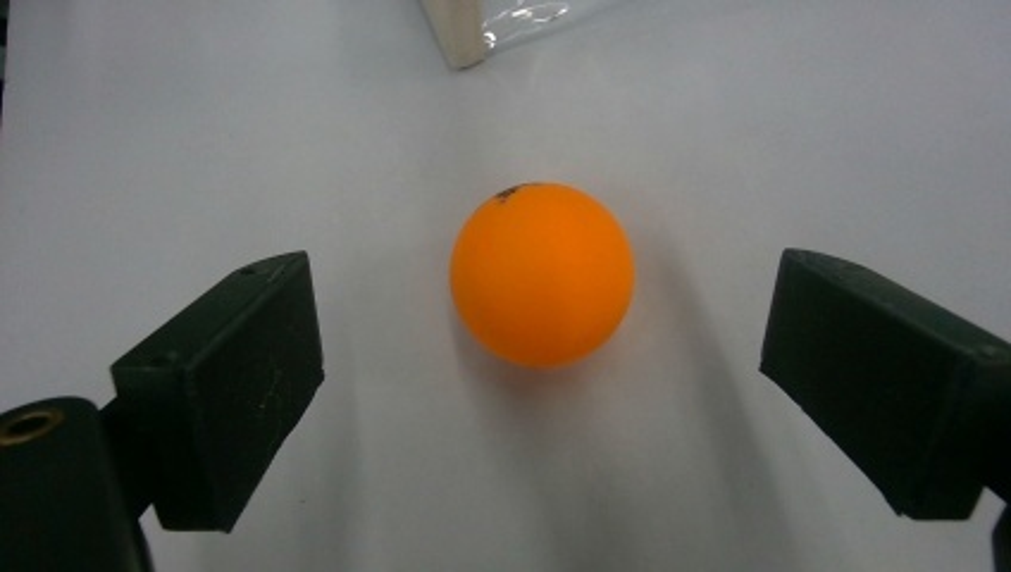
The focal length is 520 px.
What's the minimum gripper opening that fits around the orange ball in meters? -> approx. 0.039 metres
Would you say the bag or the orange ball is farther from the camera? -> the bag
Measure the orange ball at x=542, y=272 to the bag at x=463, y=36, straight line. Answer in meters. -> approx. 0.088 metres
